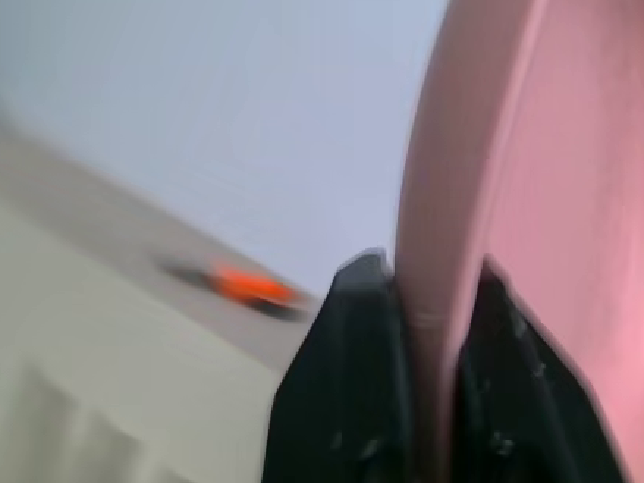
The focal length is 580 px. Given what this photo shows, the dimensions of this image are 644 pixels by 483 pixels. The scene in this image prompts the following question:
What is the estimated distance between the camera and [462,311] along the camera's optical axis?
0.214 ft

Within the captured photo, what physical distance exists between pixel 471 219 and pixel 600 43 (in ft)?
0.405

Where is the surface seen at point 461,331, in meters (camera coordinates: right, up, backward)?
(0.016, -0.010, -0.065)

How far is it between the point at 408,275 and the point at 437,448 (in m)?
0.020

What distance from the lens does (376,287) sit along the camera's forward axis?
0.071 metres

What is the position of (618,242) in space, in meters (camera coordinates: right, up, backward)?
(0.102, -0.001, -0.195)

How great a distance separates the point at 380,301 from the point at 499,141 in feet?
0.074

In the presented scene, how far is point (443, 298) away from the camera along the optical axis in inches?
2.61

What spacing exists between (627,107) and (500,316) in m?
0.146

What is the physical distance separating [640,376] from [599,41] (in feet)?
0.397

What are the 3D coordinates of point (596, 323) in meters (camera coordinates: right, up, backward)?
(0.094, -0.028, -0.193)

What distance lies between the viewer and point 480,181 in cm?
6.4

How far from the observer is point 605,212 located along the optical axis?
0.613 feet

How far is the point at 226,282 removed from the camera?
24.74 inches

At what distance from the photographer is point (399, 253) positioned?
73mm

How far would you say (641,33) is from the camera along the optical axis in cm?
16.7

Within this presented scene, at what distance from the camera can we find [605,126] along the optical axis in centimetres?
17.5
